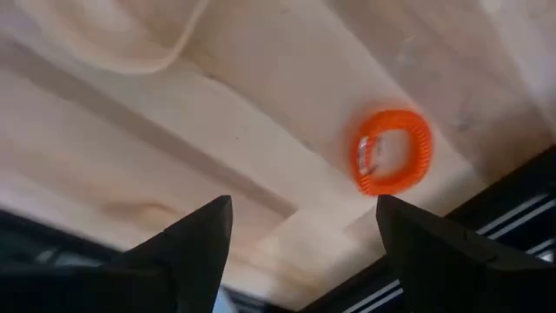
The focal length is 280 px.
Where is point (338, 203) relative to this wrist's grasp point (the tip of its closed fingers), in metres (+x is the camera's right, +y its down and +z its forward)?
(0.024, 0.012, 0.073)

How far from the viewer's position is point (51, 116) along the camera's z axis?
0.131 metres

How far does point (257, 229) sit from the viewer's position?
0.628ft

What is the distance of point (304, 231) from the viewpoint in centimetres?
19.7

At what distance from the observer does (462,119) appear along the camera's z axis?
15.0 centimetres

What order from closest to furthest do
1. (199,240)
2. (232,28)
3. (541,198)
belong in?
1. (199,240)
2. (232,28)
3. (541,198)

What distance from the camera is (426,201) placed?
0.187m

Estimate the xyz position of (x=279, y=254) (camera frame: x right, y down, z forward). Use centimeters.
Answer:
(-0.4, 7.4, 21.0)

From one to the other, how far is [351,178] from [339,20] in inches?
3.54

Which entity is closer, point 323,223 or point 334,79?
point 334,79

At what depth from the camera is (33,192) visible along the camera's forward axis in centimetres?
15.7

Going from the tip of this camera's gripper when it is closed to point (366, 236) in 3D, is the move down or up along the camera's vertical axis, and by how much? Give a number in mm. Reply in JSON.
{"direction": "down", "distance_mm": 40}

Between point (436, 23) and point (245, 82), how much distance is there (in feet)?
0.285

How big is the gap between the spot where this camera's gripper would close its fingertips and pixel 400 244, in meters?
0.034

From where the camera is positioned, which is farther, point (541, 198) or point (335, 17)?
point (541, 198)

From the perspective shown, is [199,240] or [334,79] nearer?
[199,240]

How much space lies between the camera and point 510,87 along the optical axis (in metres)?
0.141

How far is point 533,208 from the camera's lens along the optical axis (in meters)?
0.178

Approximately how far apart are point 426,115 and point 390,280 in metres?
0.138

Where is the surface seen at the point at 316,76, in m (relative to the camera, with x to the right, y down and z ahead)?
(0.015, -0.037, 0.130)

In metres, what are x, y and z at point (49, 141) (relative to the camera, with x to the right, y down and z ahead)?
(-0.117, -0.007, 0.139)

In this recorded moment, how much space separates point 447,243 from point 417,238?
0.040ft

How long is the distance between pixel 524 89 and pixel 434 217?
0.111 metres

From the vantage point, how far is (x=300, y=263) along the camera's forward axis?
0.221 metres

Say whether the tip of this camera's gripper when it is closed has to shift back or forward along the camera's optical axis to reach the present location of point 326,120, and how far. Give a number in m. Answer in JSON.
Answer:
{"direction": "forward", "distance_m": 0.035}

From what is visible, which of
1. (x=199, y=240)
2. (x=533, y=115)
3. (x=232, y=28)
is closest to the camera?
(x=199, y=240)

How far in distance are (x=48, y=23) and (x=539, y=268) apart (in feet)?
0.539
